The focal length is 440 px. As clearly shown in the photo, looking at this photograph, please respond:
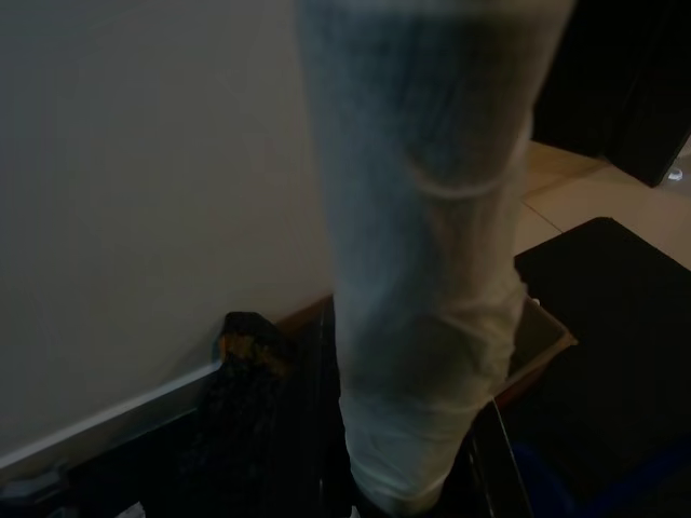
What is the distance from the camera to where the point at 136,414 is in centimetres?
67.2

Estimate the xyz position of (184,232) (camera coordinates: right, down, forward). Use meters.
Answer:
(-0.184, -0.030, 0.520)

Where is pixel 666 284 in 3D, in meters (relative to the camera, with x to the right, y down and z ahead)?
(0.658, 0.053, 0.867)

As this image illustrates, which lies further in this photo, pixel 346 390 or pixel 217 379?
pixel 217 379

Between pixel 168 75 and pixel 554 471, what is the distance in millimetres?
720

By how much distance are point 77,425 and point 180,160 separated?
44.5cm

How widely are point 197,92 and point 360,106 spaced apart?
0.413 meters

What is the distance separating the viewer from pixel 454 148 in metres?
0.065

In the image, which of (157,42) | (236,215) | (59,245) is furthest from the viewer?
(236,215)

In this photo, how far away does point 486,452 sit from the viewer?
0.069m

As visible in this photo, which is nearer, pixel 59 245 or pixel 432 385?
pixel 432 385

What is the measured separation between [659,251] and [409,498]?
1088mm

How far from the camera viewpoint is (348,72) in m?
0.065

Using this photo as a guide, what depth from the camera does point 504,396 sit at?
63.6cm

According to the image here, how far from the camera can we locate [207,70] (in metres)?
0.421

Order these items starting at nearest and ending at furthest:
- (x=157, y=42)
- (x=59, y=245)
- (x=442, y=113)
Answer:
(x=442, y=113), (x=157, y=42), (x=59, y=245)

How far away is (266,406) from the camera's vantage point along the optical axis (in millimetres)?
530

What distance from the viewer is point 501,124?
65 mm

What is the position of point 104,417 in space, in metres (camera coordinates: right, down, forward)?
(-0.348, 0.235, 0.649)

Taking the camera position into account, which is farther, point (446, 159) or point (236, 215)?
point (236, 215)

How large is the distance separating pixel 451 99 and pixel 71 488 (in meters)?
0.806

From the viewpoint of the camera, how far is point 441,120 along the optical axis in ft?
0.208

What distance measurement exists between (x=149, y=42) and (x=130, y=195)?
156 millimetres
